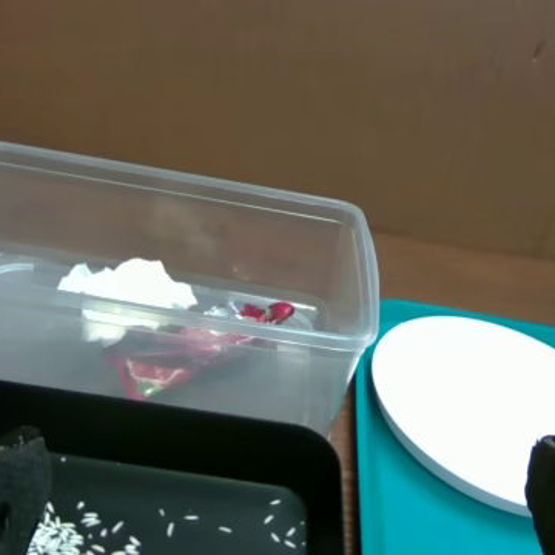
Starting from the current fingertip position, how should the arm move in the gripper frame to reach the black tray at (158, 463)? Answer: 7.4 cm to the left, 14.2 cm down and 13.3 cm forward.
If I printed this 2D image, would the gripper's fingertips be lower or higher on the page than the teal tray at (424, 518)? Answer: Higher.
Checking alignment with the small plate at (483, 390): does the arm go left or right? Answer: Right.
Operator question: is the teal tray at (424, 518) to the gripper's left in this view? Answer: No.
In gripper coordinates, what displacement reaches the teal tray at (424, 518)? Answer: 7.5 cm to the right, 17.1 cm down and 12.1 cm forward.
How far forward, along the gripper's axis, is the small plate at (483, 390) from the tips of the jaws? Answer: 23.1 cm.
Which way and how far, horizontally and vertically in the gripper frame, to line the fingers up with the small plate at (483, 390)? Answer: 14.5 cm to the right and 16.9 cm down.
